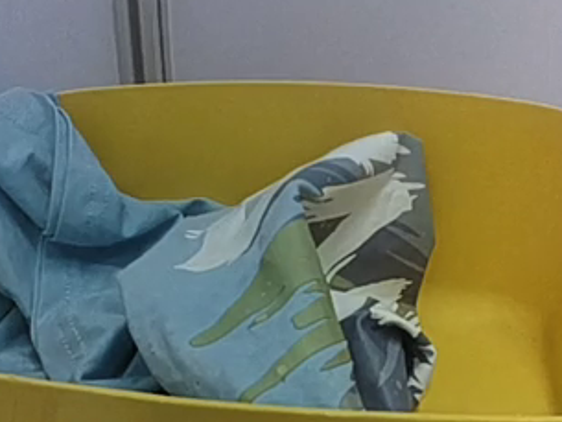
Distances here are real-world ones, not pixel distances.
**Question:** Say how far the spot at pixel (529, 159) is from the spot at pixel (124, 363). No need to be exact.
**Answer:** The segment joining the spot at pixel (529, 159) and the spot at pixel (124, 363) has a length of 0.21 meters.

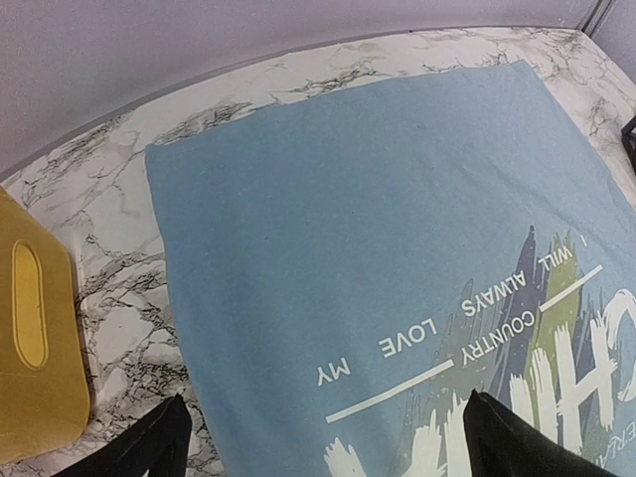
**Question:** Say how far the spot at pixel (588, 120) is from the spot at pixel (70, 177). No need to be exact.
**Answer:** The segment joining the spot at pixel (588, 120) and the spot at pixel (70, 177) has a length of 0.63 meters.

